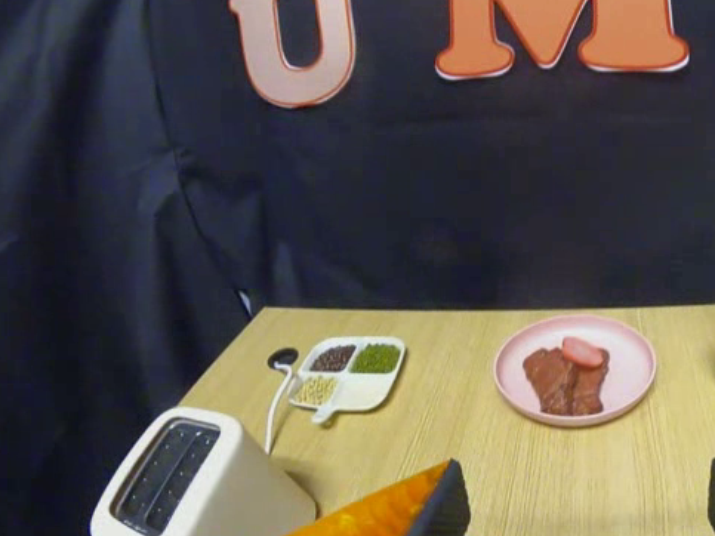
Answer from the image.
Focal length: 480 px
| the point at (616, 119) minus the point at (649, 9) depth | 5 inches |
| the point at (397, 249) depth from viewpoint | 37 inches |
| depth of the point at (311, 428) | 24 inches |
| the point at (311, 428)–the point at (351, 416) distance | 2 inches |
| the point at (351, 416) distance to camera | 24 inches |
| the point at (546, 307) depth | 32 inches |
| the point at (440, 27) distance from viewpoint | 26 inches |
